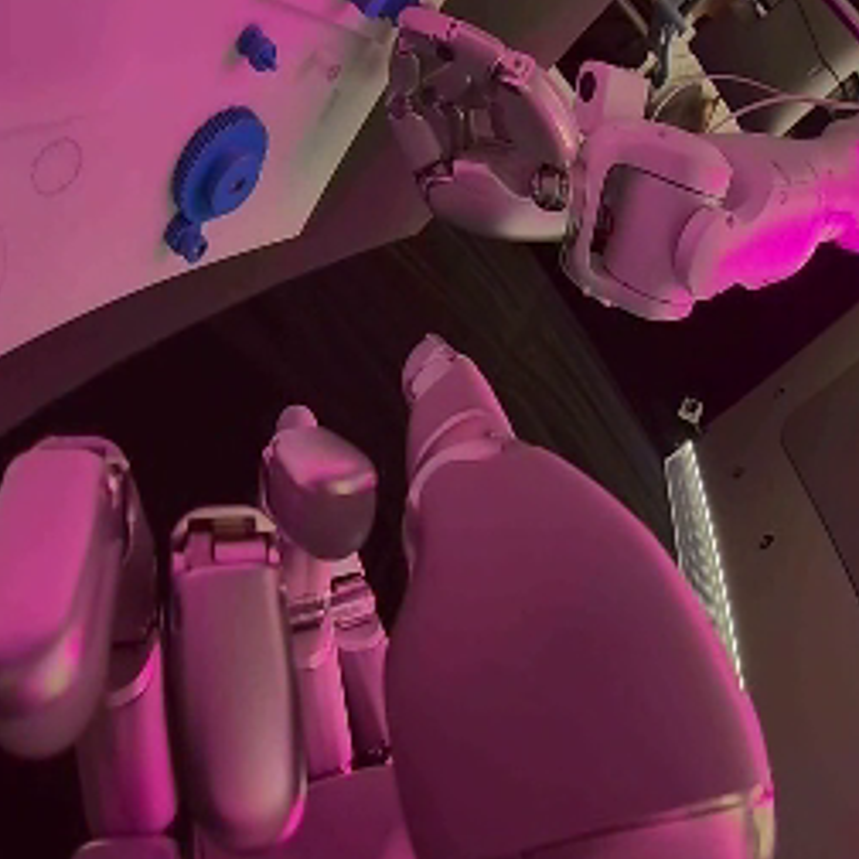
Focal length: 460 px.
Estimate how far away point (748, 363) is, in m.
2.40
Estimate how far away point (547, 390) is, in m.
2.01
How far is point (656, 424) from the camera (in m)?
2.67
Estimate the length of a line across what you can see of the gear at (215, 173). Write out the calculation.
Physical span ≈ 7.8 cm
Edges: (168, 245), (255, 114)
Apparent span = √((255 - 168)² + (245 - 114)²) = 157 px
